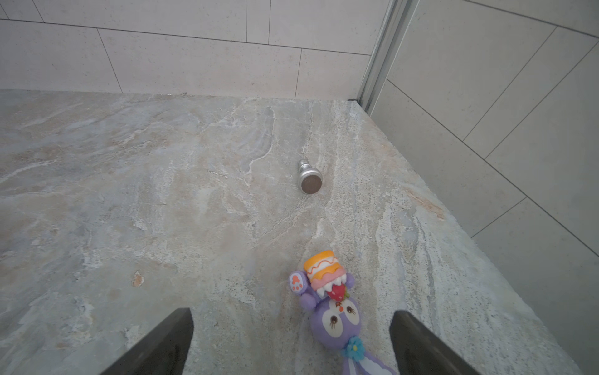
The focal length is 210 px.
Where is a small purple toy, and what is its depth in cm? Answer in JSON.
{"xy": [335, 324], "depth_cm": 14.0}
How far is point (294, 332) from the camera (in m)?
0.159
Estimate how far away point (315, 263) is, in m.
0.146
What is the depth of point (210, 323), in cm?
15.6
